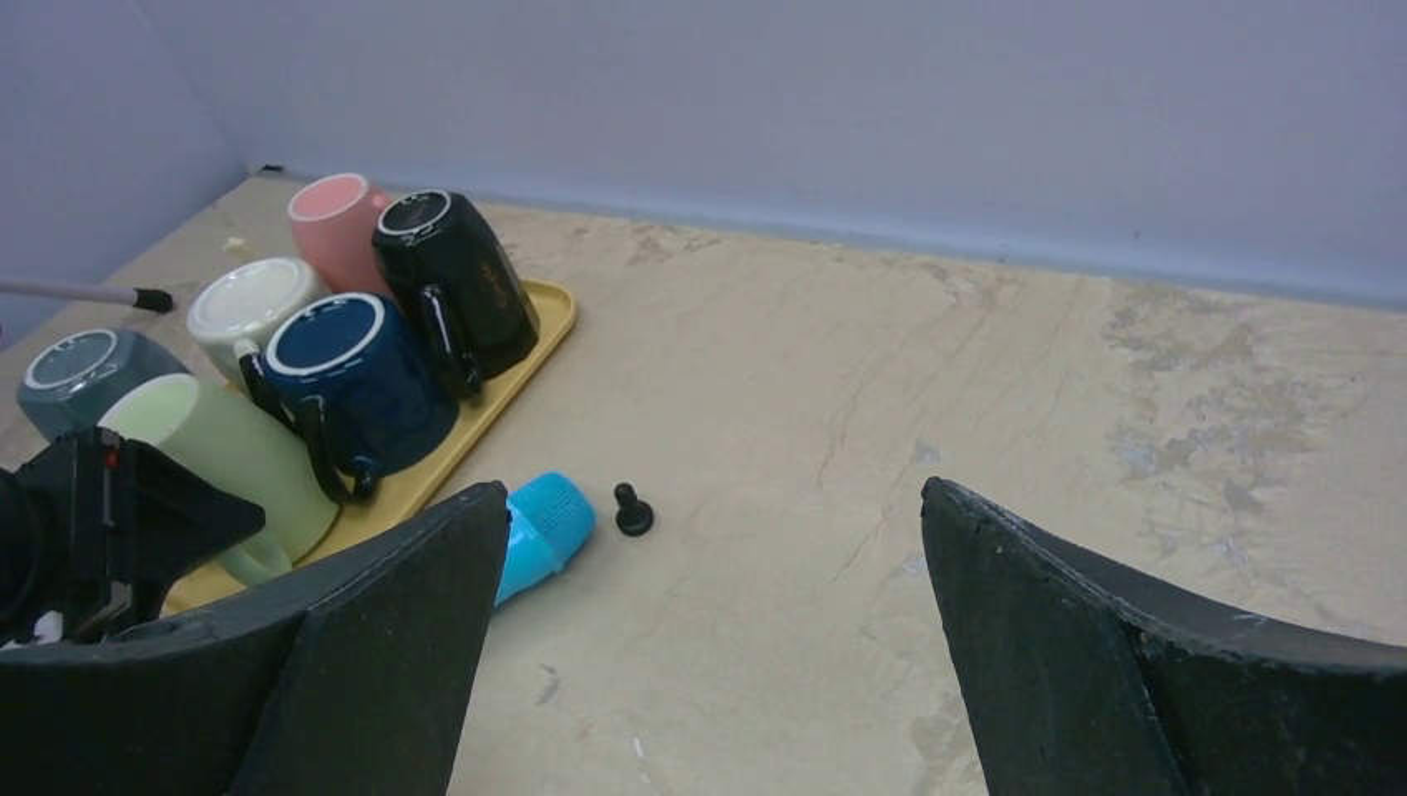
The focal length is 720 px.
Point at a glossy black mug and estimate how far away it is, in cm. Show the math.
Position in the image: (442, 261)
Edges: (405, 198), (505, 369)
Apparent span = √((505 - 405)² + (369 - 198)²) = 198 px
Actual span ≈ 12.5 cm
Distance from the camera = focal length × actual span / apparent span = 720 × 12.5 / 198 = 45.5 cm
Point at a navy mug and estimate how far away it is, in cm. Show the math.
Position in the image: (339, 377)
Edges: (295, 313), (407, 466)
Apparent span = √((407 - 295)² + (466 - 313)²) = 190 px
Actual span ≈ 11.2 cm
Distance from the camera = focal length × actual span / apparent span = 720 × 11.2 / 190 = 42.4 cm
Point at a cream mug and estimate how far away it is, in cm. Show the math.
Position in the image: (256, 297)
Edges: (209, 358), (295, 258)
Apparent span = √((295 - 209)² + (358 - 258)²) = 132 px
Actual span ≈ 8.2 cm
Distance from the camera = focal length × actual span / apparent span = 720 × 8.2 / 132 = 44.7 cm
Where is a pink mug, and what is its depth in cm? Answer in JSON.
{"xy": [334, 208], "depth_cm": 48.0}
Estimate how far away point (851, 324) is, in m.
0.48
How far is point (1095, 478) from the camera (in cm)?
37.8
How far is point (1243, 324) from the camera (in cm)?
43.4
